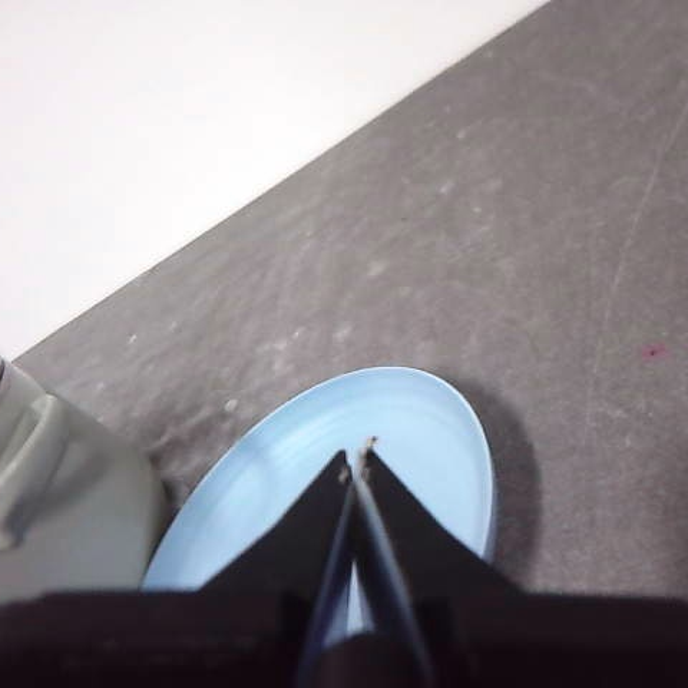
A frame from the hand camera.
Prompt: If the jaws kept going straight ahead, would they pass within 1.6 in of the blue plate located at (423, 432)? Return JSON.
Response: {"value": false}

